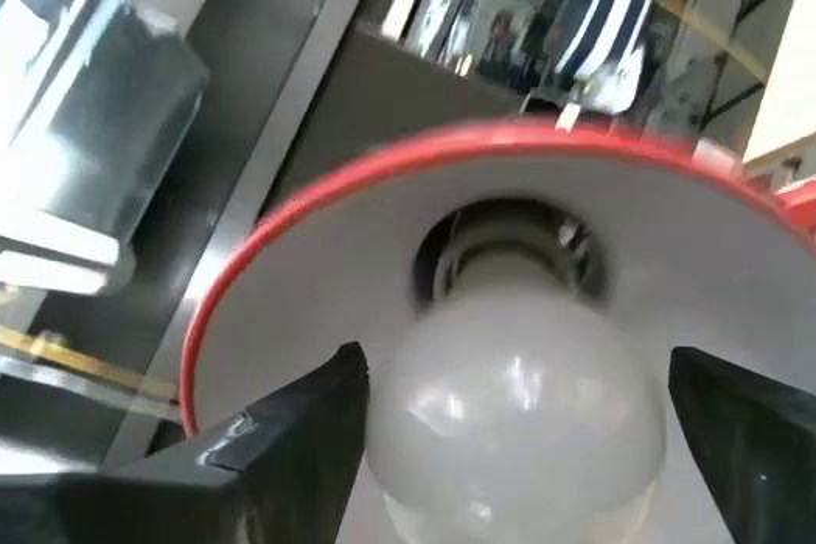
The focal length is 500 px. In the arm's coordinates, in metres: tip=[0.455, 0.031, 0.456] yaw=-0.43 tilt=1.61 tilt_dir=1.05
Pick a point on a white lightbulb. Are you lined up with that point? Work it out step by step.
White lightbulb: at (513, 412)
Going straight down, the gripper lands at: (525, 366)
Offset right in the image: about -0.003 m
Offset up in the image: about -0.015 m
Image right, in the arm's axes = (cos(yaw), sin(yaw)) = (cos(-0.43), sin(-0.43)) = (0.909, -0.417)
Image up, in the arm's axes = (-sin(yaw), cos(yaw)) = (0.417, 0.909)
Move = offset right * image right + offset up * image up = -0.003 * (0.909, -0.417) + (-0.015) * (0.417, 0.909) = (-0.009, -0.012) m
Goal = tip + move = (0.455, 0.031) + (-0.009, -0.012) = (0.446, 0.019) m
Distance to move = sqrt((-0.009)^2 + (-0.012)^2) = 0.015 m
Lined up (within 0.02 m)? 0.015 < 0.02, so yes
